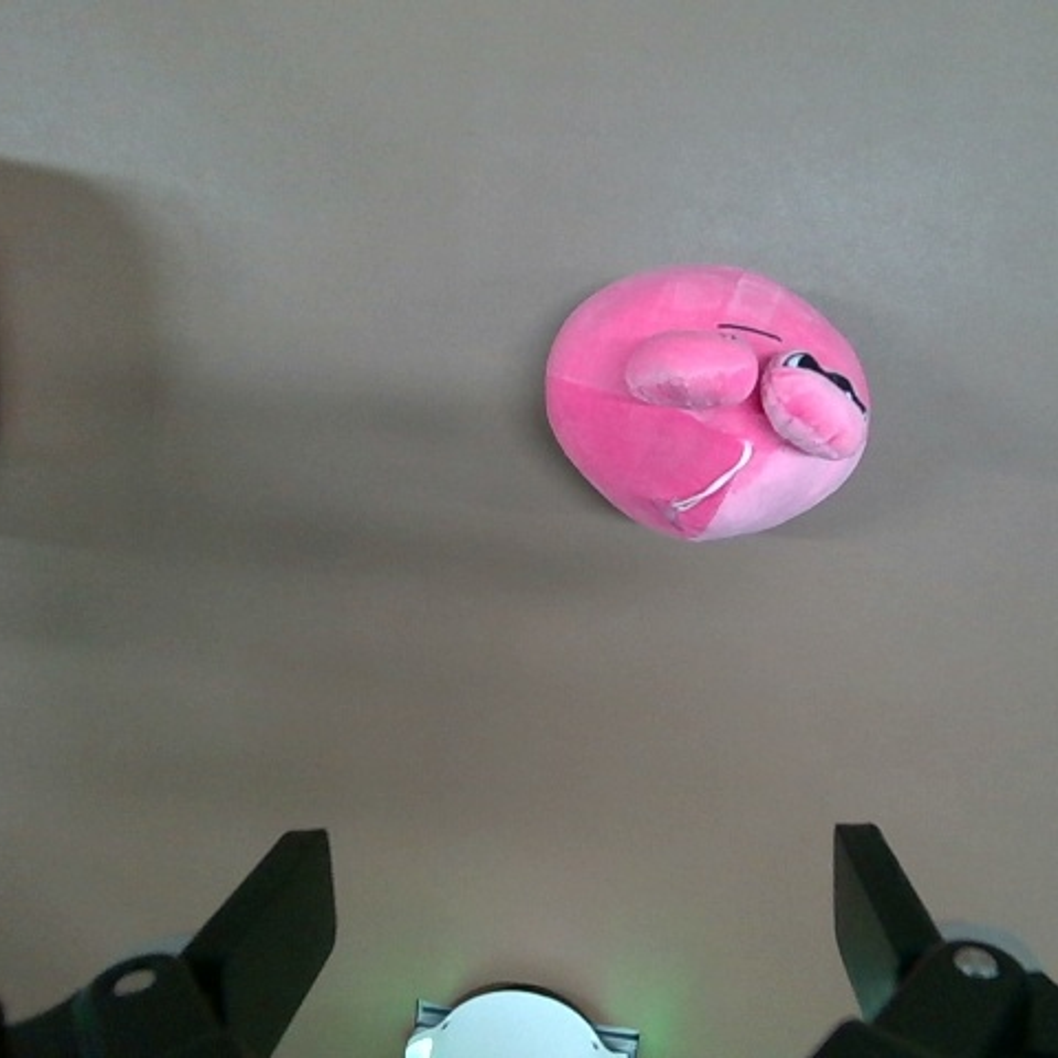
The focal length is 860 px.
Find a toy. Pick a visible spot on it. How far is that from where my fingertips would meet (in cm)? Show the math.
Where the fingertips would meet: at (583, 843), depth ≈ 16.4 cm
Toy: at (706, 397), depth ≈ 38.1 cm
Forward = object depth - fingertip depth = 38.1 - 16.4 = 21.7 cm
Right of the fingertips ≈ 4.0 cm
Down from the fingertips ≈ -12.0 cm
Straight-line distance = √(forward² + right² + down²) = √(21.7² + 4.0² + (-12.0)²) = 25.1 cm
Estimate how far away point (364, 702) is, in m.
0.635
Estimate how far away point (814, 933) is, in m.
0.671
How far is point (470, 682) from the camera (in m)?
0.627
